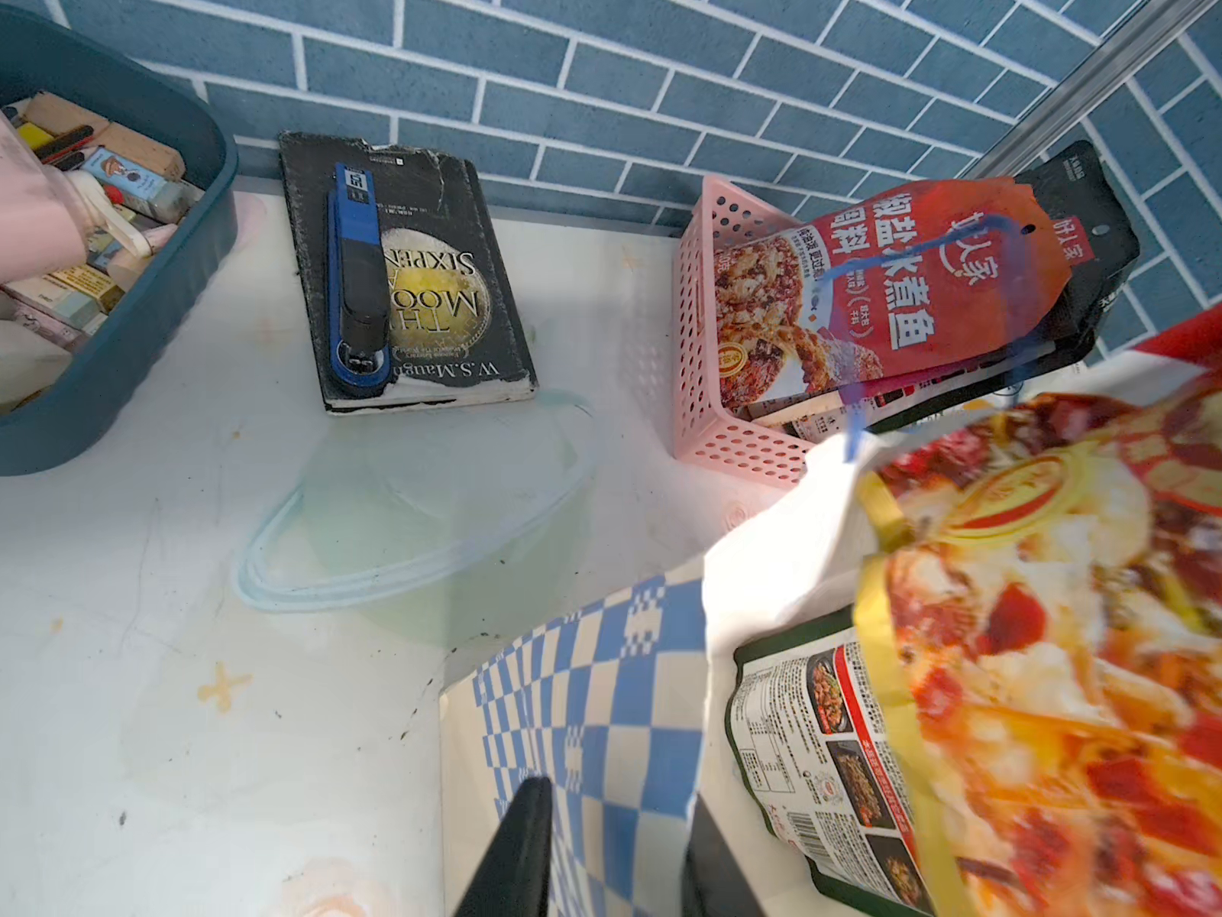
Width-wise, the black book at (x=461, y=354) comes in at 14.9 centimeters.
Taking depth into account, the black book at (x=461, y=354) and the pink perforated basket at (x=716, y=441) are 21.0 centimeters apart.
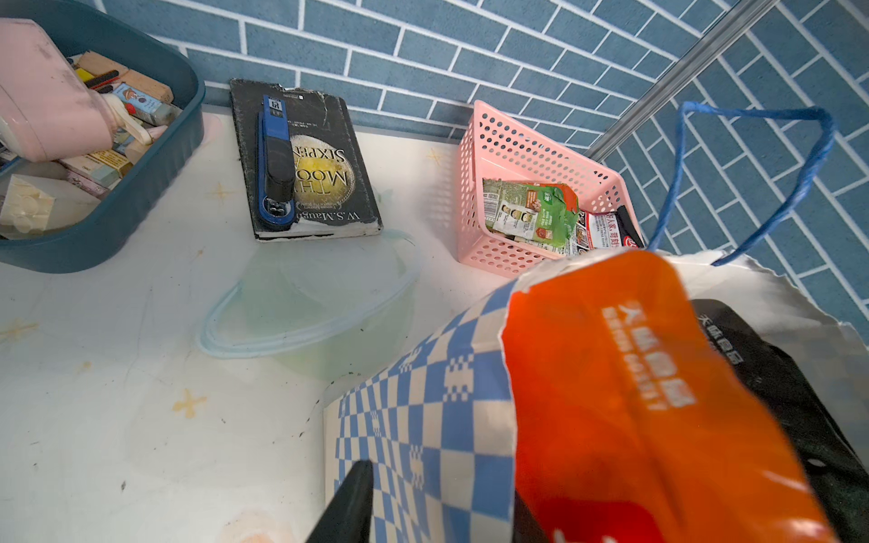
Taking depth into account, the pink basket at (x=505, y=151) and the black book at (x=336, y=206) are 34.5 centimeters apart.
